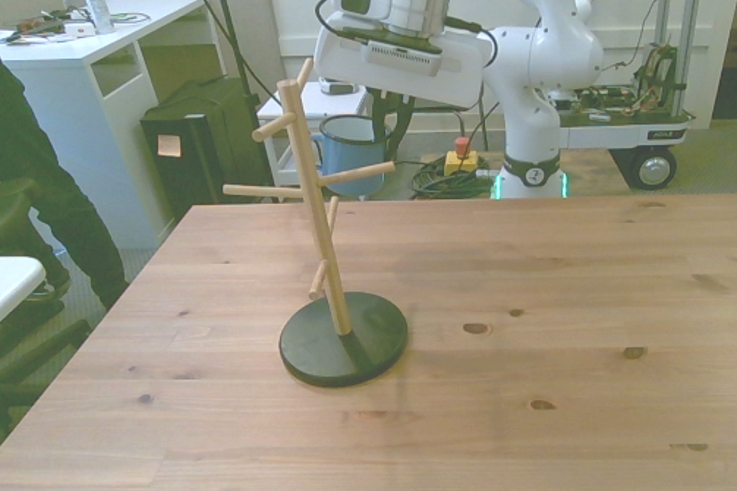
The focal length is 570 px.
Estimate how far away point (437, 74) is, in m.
0.67
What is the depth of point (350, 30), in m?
0.64
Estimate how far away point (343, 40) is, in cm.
65.2
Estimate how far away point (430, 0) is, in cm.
60.8
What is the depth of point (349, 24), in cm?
63.4
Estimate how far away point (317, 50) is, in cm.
65.2
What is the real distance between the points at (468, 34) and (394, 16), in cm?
9.3
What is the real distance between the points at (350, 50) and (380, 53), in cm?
3.4
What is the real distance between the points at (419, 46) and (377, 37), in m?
0.05
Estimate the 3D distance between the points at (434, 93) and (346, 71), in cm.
10.7
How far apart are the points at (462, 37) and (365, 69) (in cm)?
11.9
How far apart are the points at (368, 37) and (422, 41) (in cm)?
6.3
